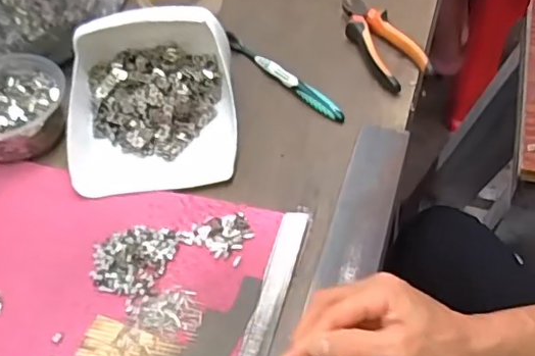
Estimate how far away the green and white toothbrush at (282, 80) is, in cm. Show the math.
Edges: (226, 34), (345, 121)
Actual span parallel to the image plane: about 15.7 cm
Apparent span = sqrt((345 - 226)^2 + (121 - 34)^2) = 147 px
Focal length: about 570 px
Distance = focal length * actual span / apparent span = 570 * 15.7 / 147 = 60.9 cm
